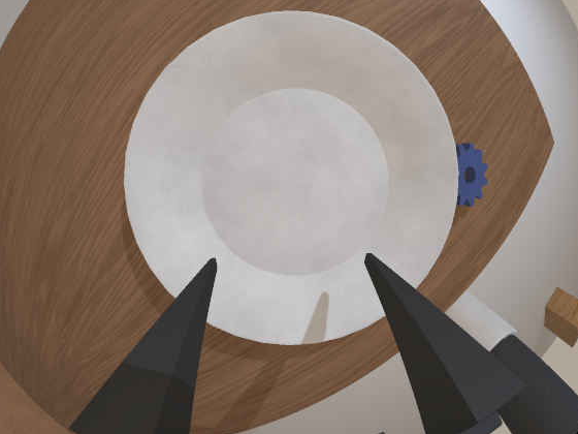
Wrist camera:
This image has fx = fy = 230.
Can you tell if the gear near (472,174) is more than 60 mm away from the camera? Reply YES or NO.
YES
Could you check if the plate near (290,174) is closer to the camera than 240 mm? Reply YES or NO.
YES
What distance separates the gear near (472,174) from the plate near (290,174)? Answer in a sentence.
Taking depth into account, the gear near (472,174) and the plate near (290,174) are 136 mm apart.
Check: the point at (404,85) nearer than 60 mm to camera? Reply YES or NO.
NO
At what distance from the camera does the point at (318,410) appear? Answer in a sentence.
The depth of the point at (318,410) is 1120 mm.
